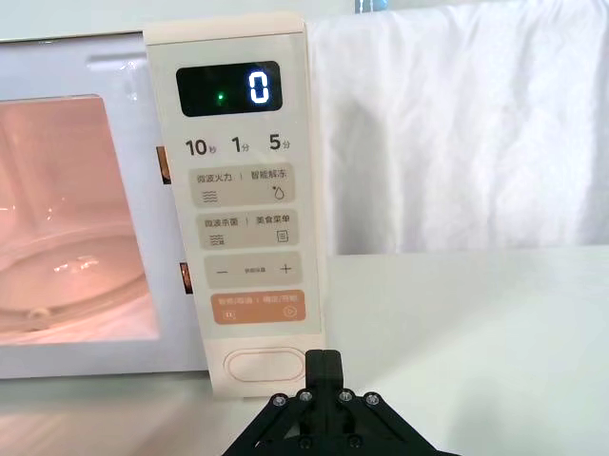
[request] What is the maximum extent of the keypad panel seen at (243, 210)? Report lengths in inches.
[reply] The span of the keypad panel seen at (243, 210) along its longest direction is 6.8 inches.
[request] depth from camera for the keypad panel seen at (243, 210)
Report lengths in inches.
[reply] In this image, the depth of the keypad panel seen at (243, 210) is roughly 8.4 inches.
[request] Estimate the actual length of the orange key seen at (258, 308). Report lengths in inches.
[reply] The longest visible dimension of the orange key seen at (258, 308) is 2.3 inches.
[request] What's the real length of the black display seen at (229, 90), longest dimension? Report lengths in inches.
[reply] The length of the black display seen at (229, 90) is about 2.1 inches.
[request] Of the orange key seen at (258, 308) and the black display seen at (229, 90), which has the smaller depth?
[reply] Of the orange key seen at (258, 308) and the black display seen at (229, 90), the camera is closer to the black display.
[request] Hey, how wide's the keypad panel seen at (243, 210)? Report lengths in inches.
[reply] Edge to edge, the keypad panel seen at (243, 210) spans 3.2 inches.
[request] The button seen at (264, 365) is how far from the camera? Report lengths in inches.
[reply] Judging by eye, the button seen at (264, 365) is 10.0 inches from the camera.
